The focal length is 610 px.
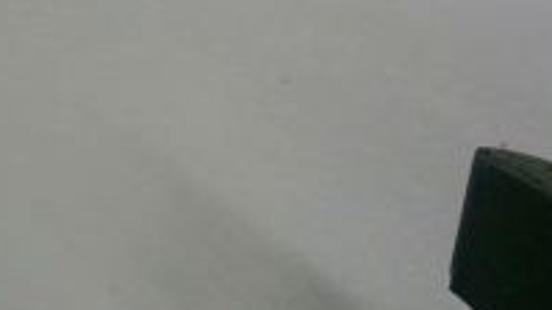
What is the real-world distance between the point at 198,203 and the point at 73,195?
3.6 centimetres

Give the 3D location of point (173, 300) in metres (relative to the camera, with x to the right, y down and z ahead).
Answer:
(-0.025, 0.035, 0.143)

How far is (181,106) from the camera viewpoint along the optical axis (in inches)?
6.86

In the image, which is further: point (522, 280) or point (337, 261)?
point (337, 261)

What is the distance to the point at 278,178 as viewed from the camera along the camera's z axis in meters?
0.159

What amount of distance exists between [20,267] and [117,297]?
3.0 centimetres

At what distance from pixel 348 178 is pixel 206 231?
3.8 centimetres

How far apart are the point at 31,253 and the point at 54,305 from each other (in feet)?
0.056

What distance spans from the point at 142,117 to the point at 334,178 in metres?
0.057

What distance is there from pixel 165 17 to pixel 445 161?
95 millimetres

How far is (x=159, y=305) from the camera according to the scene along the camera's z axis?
0.469 ft

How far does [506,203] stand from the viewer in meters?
0.092

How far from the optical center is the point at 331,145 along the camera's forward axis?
0.164 m

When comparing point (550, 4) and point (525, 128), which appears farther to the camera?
point (550, 4)

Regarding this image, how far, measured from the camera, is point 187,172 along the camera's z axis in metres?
0.162

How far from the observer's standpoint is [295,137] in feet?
0.544

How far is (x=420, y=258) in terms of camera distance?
0.146 m

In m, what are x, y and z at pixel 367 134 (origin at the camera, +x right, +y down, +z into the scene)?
(0.023, -0.005, 0.165)

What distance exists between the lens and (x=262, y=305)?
5.58 inches

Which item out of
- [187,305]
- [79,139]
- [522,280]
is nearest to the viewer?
[522,280]

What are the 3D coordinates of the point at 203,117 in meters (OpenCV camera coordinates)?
(-0.021, -0.011, 0.172)

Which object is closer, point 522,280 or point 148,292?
point 522,280

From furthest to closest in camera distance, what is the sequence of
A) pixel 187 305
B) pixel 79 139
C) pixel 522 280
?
pixel 79 139
pixel 187 305
pixel 522 280
